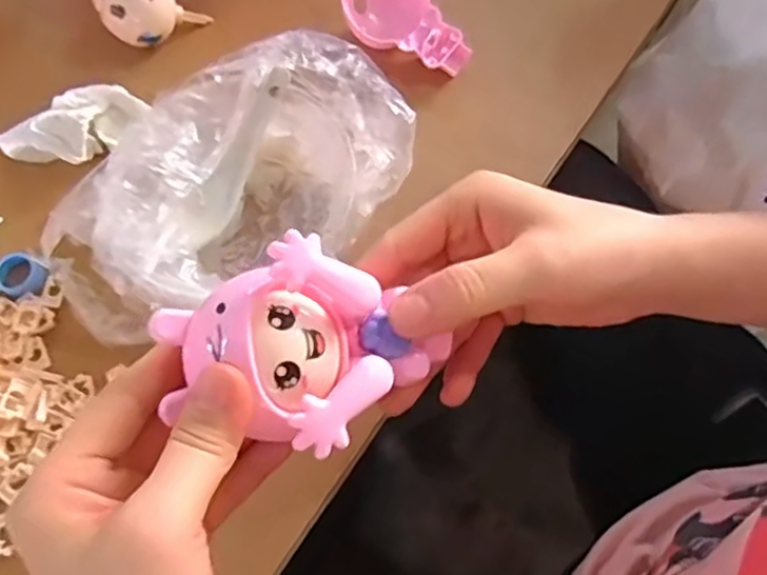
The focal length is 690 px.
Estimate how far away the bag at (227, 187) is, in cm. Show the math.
Endpoints: (56, 275), (405, 100)
Physical span ≈ 23.1 cm
Apparent span = √((405 - 56)² + (275 - 100)²) = 390 px
Depth = focal length × physical span / apparent span = 690 × 23.1 / 390 = 40.9 cm
